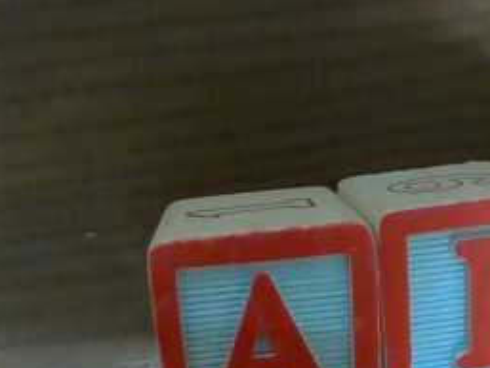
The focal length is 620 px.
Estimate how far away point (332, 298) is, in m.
0.08
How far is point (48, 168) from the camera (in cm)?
10.3
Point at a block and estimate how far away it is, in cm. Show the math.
Pixel: (264, 279)
Edge pixels: (154, 327), (378, 302)
Span in pixels = √((378 - 154)² + (327 - 302)²) = 225 px
True span ≈ 2.9 cm
Depth = focal length · true span / span in pixels = 620 · 2.9 / 225 = 8.0 cm
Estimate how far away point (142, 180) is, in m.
0.10
